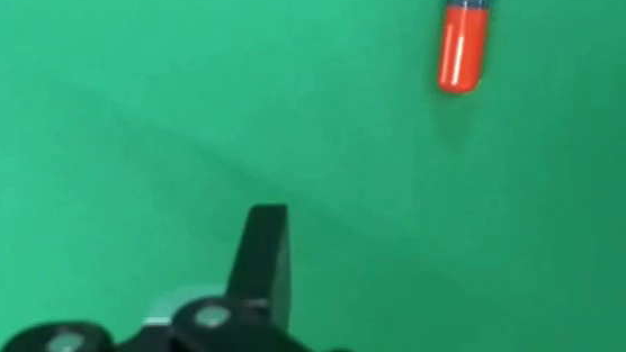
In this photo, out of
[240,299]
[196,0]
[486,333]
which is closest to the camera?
[240,299]

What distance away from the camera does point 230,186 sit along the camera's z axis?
38.8cm

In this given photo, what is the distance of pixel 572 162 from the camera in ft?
1.176

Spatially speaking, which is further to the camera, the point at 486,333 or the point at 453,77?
the point at 486,333

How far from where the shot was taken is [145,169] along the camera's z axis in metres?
0.392

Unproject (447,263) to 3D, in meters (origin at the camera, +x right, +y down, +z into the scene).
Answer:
(0.063, 0.041, 0.383)

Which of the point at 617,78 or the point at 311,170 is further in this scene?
the point at 311,170

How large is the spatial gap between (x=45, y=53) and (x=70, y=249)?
96 millimetres

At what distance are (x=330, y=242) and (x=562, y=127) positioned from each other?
11.8cm

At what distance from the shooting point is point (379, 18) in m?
0.353

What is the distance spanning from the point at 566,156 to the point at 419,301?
0.097 m

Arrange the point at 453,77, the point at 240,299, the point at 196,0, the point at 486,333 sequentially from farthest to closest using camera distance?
the point at 486,333 → the point at 196,0 → the point at 453,77 → the point at 240,299

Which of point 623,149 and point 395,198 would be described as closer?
point 623,149

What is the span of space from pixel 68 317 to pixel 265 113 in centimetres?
15.8

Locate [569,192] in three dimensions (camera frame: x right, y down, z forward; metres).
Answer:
(0.114, 0.007, 0.363)

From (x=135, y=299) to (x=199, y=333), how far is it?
31.2 centimetres

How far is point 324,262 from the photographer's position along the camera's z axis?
1.288ft

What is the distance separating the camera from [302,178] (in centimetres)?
38.1

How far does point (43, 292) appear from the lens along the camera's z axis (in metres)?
0.422

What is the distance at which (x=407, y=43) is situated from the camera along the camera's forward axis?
0.354m

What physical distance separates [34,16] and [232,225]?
13.1 centimetres

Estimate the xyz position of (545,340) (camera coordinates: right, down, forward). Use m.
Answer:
(0.110, 0.077, 0.387)

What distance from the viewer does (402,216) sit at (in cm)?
37.9
